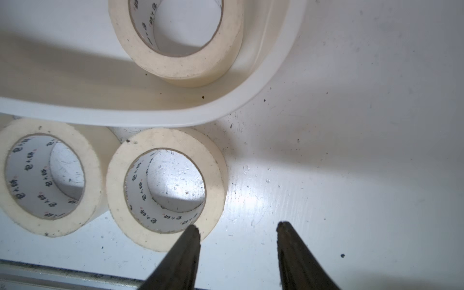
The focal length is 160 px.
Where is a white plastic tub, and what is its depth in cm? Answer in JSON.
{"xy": [71, 77], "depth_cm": 17.9}
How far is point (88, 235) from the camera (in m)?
0.199
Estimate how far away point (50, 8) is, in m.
0.173
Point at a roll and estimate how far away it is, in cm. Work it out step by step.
Position in the image: (153, 225)
Opposite edges: (107, 190), (226, 190)
Apparent size = 226 − 107 = 119 px
True size ≈ 11.7 cm
Depth = focal length × true size / apparent size = 160 × 11.7 / 119 = 15.7 cm
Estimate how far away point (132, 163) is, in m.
0.156
